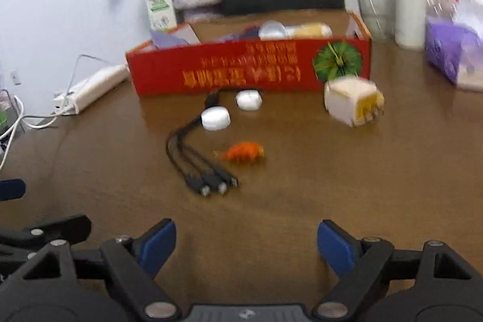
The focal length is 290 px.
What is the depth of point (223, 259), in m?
0.167
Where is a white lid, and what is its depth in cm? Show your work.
Pixel: (215, 118)
Edges: (201, 121), (229, 115)
Size in the image = √((229 - 201)² + (121 - 115)²) = 29 px
Real size ≈ 3.0 cm
Distance = focal length × real size / size in the image = 290 × 3.0 / 29 = 30.0 cm
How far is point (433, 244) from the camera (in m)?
0.083
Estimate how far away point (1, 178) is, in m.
0.283
